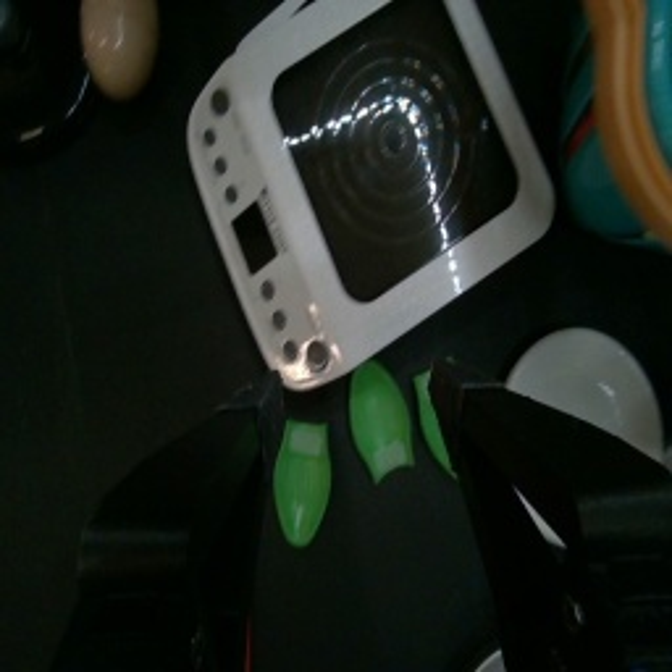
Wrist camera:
In this photo, of the spot at [17, 232] and the spot at [539, 489], the one closer to the camera is the spot at [539, 489].
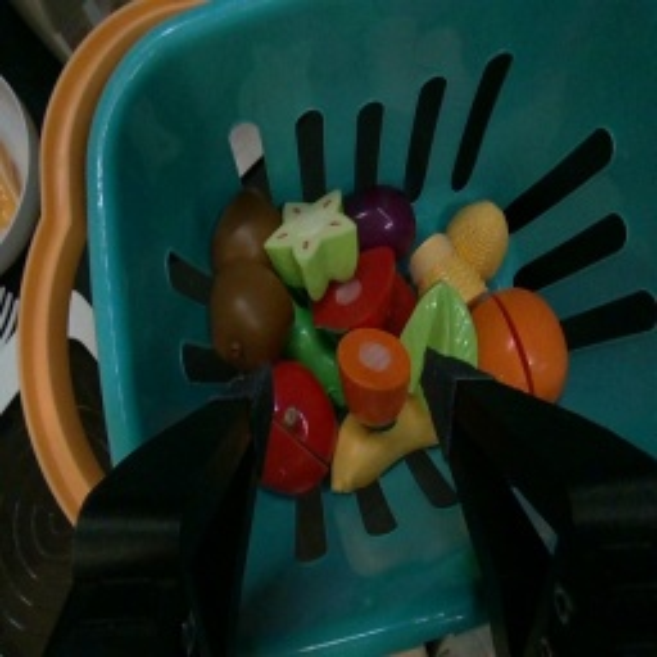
In this photo, of the spot at [506, 350] and the spot at [65, 116], the one closer to the camera is the spot at [65, 116].
